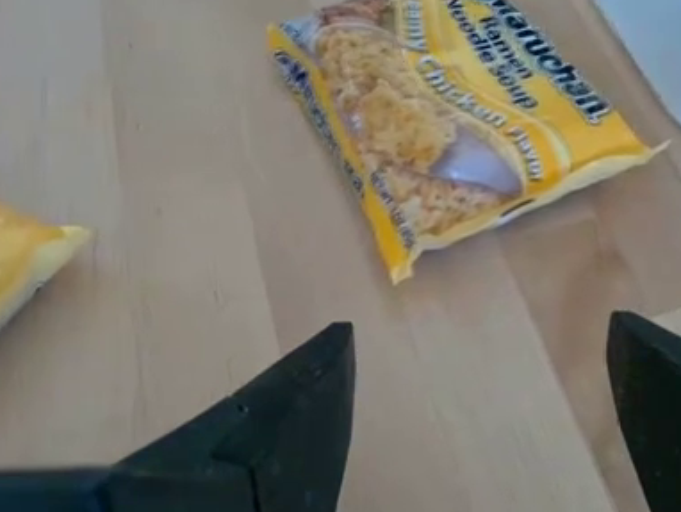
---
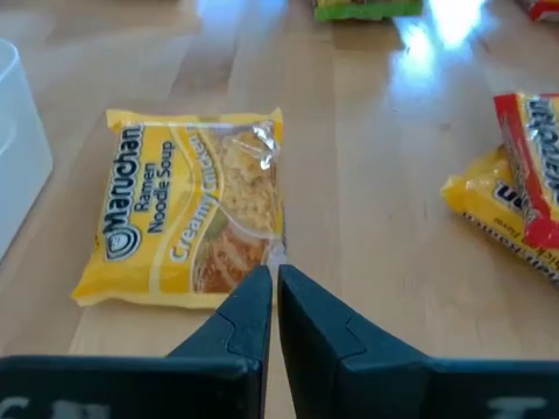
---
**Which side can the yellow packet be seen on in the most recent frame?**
Left

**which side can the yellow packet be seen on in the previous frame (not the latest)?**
Right

